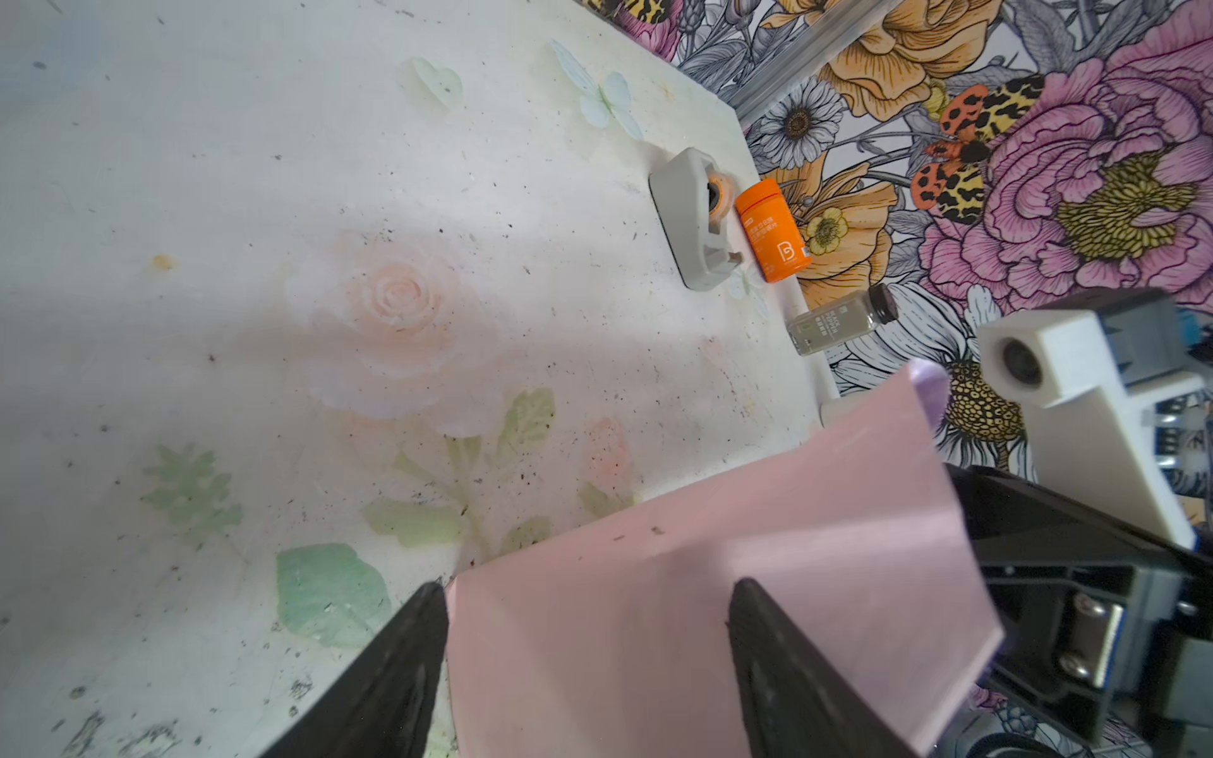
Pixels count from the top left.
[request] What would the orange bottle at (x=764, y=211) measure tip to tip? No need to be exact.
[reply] approximately 110 mm
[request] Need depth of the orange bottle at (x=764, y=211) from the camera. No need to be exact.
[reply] approximately 510 mm
